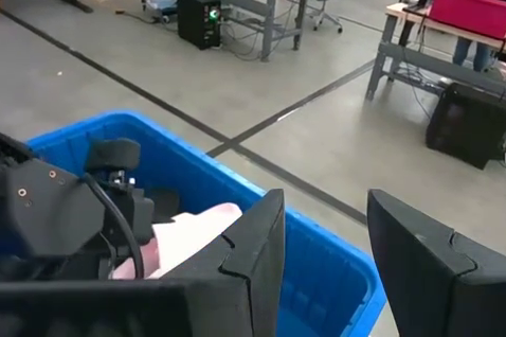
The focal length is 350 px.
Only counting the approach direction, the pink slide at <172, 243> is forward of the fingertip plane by 23.0 cm.
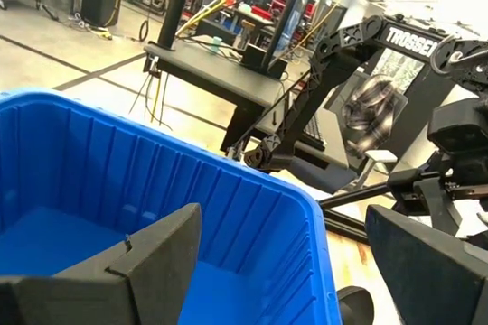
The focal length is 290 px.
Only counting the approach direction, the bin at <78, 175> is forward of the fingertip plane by 31.7 cm.
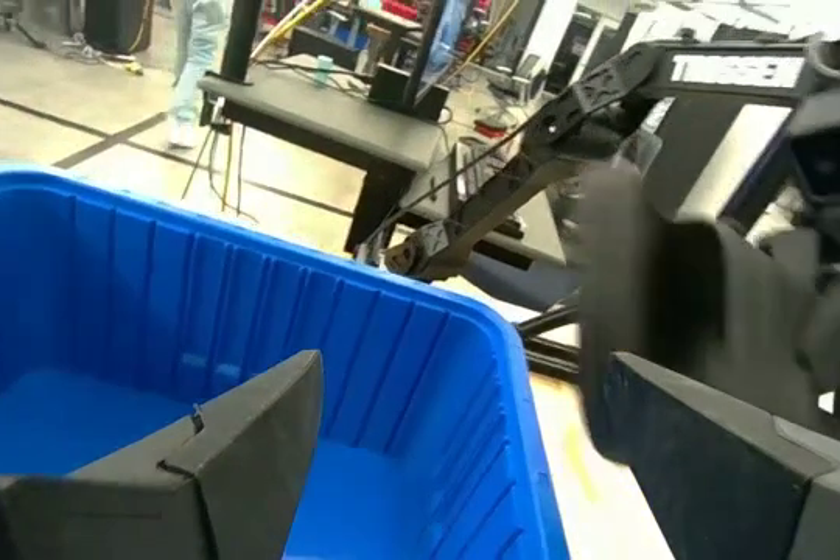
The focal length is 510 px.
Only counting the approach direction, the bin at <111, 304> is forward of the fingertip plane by 31.5 cm.
